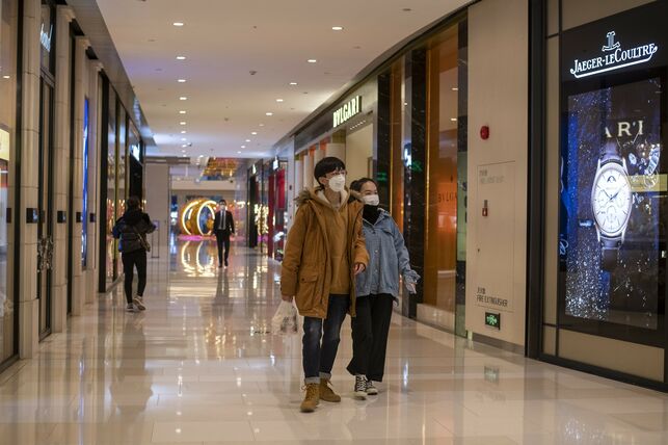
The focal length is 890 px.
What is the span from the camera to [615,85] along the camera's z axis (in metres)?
7.19

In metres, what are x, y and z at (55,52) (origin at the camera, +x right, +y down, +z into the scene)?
(-2.95, -1.80, 9.38)

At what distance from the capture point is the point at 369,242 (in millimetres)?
6176

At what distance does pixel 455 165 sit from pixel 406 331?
208 centimetres

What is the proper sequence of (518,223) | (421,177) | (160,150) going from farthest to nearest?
(160,150)
(421,177)
(518,223)

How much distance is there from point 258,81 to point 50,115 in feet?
19.5

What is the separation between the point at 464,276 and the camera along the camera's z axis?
971 cm

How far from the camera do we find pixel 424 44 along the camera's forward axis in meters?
11.3

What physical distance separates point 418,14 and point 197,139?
721 inches

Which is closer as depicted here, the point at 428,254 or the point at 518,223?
the point at 518,223

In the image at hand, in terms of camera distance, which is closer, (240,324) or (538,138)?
(538,138)

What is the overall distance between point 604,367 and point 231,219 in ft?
54.6

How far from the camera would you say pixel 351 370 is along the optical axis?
6227 mm

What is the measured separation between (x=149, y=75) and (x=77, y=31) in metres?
2.71

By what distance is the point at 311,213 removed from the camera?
229 inches

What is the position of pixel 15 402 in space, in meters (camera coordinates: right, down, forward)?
(-2.06, 1.17, 5.73)

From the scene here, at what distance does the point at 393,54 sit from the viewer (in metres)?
12.4

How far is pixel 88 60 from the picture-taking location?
1310cm

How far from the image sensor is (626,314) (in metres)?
7.00

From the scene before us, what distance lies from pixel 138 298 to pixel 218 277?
6.78 meters

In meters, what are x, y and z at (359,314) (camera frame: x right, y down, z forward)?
(0.18, 0.63, 6.05)

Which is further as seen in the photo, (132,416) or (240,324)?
(240,324)

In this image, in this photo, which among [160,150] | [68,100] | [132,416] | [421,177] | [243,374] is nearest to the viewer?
[132,416]
